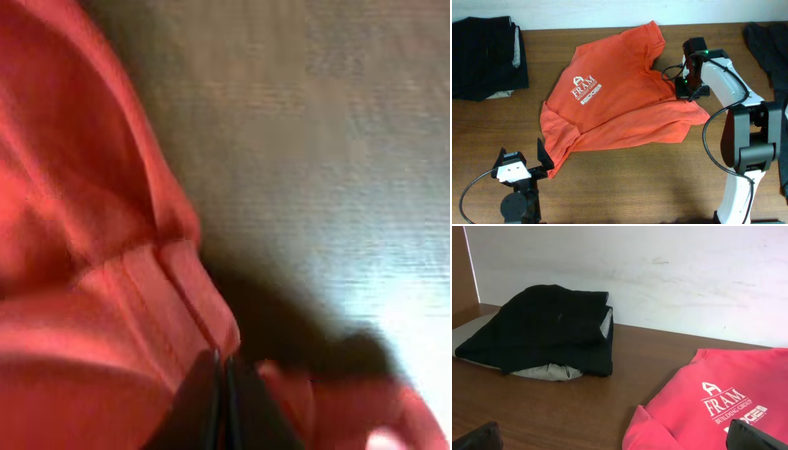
Please report the distance between the lens and the T-shirt near <773, 401>. Reply in plain English.
The T-shirt near <773, 401> sits about 39.3 cm away.
Left or right of the claw is the T-shirt near <773, 401>? Reply in plain English.
Right, that's it.
